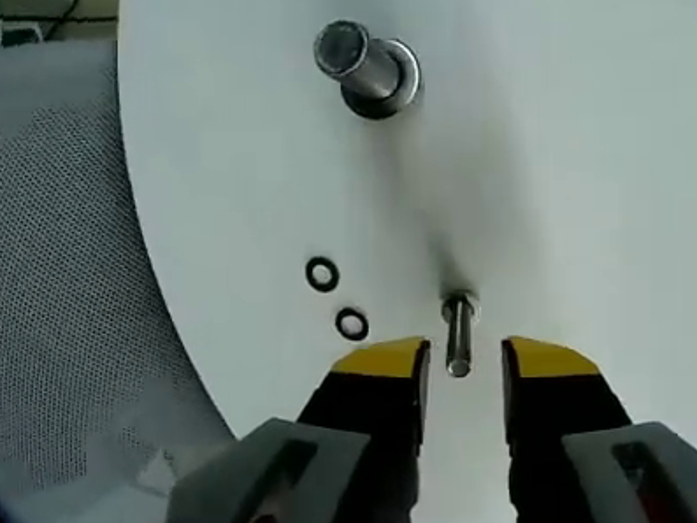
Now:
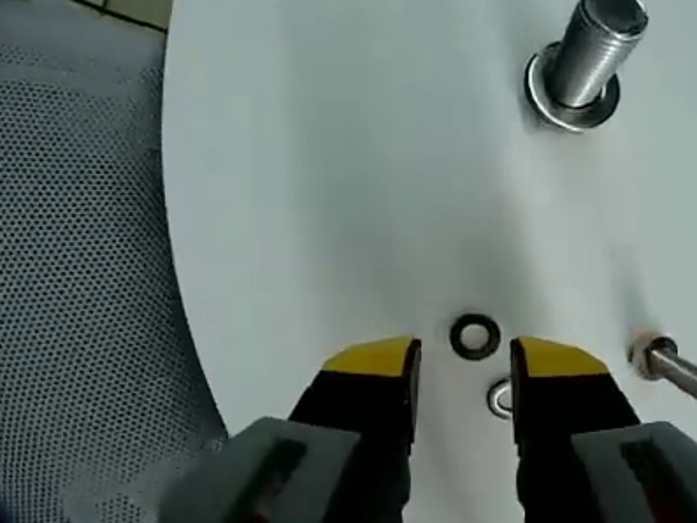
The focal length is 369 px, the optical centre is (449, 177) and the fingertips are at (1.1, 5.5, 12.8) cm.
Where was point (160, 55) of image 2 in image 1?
[113, 56]
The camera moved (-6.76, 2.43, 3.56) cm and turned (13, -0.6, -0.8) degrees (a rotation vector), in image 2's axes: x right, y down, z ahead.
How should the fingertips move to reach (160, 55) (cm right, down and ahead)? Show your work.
In image 1: (113, 56)
Lens distortion: too large to triangulate
Depth ≈ 17.2 cm
Right of the camera ≈ -18.4 cm
Down from the camera ≈ -7.8 cm
From the fingertips = (right, down, depth) − fingertips = (-18.4, -7.8, 17.2) − (1.1, 5.5, 12.8) = (-19.5, -13.3, 4.4) cm
Between the fingers? no
